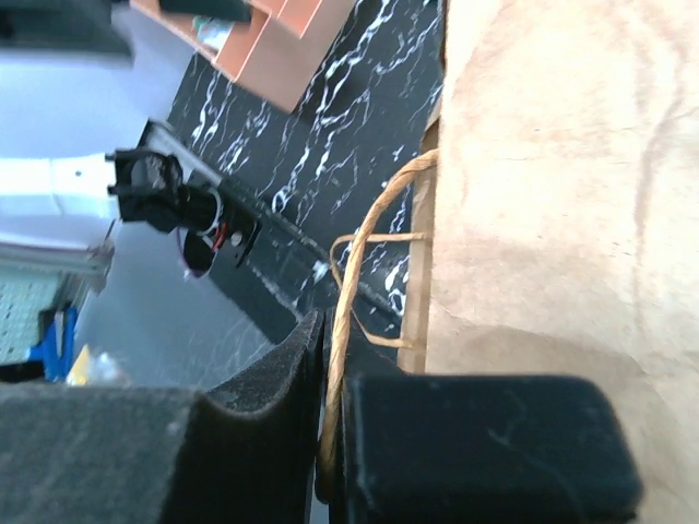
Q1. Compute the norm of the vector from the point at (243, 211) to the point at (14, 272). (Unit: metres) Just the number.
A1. 0.537

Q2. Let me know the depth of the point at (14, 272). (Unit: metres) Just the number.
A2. 0.791

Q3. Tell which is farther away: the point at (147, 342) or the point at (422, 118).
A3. point at (147, 342)

